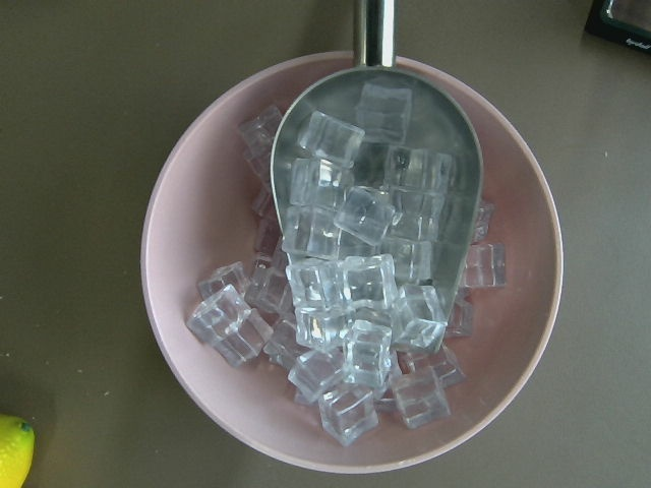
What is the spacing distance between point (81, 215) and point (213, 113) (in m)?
0.158

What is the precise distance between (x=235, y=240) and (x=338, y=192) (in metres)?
0.094

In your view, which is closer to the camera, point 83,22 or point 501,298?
point 501,298

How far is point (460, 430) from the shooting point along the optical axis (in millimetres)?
226

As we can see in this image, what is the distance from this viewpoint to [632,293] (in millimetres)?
318

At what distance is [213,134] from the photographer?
236 millimetres

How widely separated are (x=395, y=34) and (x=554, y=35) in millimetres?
176

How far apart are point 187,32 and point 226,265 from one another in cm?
16.6

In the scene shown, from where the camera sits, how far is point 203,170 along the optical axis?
0.814 ft

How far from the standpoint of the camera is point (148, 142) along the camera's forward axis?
322 millimetres

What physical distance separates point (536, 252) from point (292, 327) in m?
0.133

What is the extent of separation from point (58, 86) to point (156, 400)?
0.226 m

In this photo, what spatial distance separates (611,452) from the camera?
31.9 cm

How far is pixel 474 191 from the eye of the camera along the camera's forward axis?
8.39 inches

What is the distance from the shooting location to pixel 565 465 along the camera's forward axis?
0.320 meters

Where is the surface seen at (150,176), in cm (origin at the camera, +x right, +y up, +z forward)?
(-12.1, 4.5, 32.2)

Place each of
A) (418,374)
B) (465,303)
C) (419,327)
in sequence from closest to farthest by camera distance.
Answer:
1. (419,327)
2. (418,374)
3. (465,303)

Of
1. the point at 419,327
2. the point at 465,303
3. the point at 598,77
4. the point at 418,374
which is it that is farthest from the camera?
the point at 598,77

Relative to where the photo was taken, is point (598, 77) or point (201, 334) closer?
point (201, 334)

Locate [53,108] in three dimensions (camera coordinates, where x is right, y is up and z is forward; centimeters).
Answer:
(-18.8, 9.2, 32.3)

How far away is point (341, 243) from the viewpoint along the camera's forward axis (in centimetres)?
23.3

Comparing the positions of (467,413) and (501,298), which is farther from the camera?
(501,298)

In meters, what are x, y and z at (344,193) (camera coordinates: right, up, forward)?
(0.009, 0.024, 0.231)
